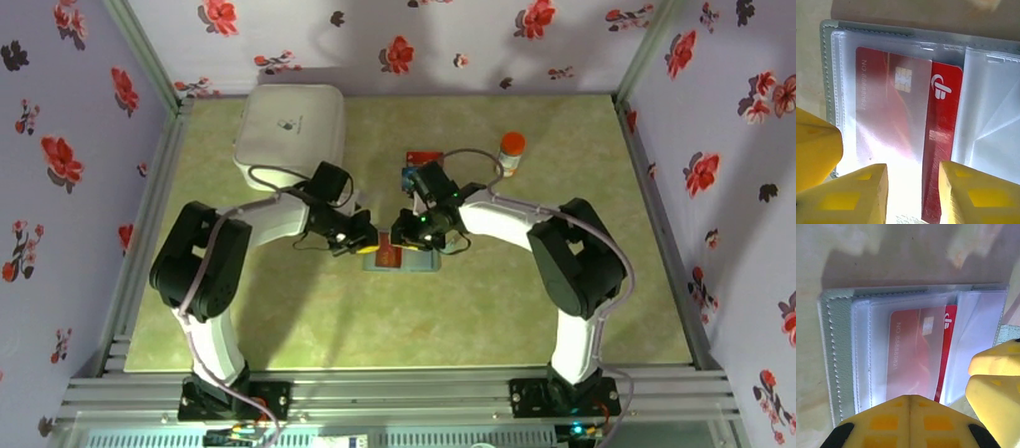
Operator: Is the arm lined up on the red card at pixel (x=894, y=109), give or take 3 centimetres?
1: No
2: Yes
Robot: 2
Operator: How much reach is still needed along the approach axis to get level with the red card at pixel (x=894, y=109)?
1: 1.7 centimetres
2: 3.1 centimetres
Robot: 2
